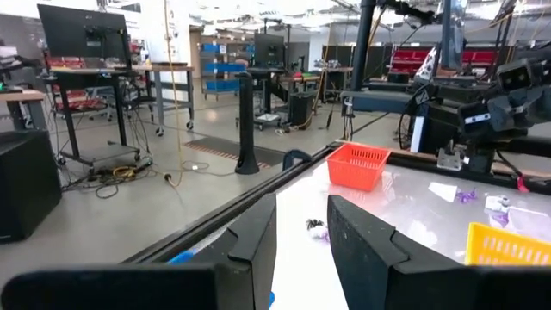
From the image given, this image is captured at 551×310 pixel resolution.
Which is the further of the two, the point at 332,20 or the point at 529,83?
the point at 332,20

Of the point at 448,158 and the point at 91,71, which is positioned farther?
the point at 91,71

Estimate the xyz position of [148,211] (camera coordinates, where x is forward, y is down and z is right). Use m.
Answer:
(2.210, 0.424, -1.030)

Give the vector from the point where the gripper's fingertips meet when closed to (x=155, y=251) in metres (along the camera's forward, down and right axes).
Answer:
(0.248, 0.101, -0.168)

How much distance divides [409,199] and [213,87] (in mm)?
4963

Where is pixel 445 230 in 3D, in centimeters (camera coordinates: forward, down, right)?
(43.4, 11.3, 26.3)

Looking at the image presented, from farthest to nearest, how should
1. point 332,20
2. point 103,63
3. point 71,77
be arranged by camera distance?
point 332,20 > point 103,63 > point 71,77

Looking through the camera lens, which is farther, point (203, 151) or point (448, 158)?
point (203, 151)

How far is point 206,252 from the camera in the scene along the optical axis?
63 mm

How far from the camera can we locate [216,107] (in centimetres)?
559.9

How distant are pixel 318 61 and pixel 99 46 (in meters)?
3.005

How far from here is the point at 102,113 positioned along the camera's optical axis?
438.6 cm

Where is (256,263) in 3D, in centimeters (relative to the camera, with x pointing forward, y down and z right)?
(6.1, 2.3, -0.5)

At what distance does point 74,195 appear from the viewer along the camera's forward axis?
2.424 m

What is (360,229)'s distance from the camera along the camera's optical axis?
76 millimetres

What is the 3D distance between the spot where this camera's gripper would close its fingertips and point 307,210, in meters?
0.387

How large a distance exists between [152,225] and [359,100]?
1.694 metres

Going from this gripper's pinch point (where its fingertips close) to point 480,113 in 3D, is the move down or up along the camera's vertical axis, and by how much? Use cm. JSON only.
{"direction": "up", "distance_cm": 10.4}

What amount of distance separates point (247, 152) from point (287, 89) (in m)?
1.876

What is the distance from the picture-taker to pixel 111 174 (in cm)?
287.9

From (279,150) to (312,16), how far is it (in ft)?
7.694

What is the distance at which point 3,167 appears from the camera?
5.392 ft

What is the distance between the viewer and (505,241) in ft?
1.147

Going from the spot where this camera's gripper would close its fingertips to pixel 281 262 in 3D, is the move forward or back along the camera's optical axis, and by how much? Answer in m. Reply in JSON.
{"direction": "forward", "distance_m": 0.251}

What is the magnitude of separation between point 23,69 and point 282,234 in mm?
3586

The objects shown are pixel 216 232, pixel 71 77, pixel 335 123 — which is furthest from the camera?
pixel 335 123

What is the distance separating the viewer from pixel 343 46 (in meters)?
4.377
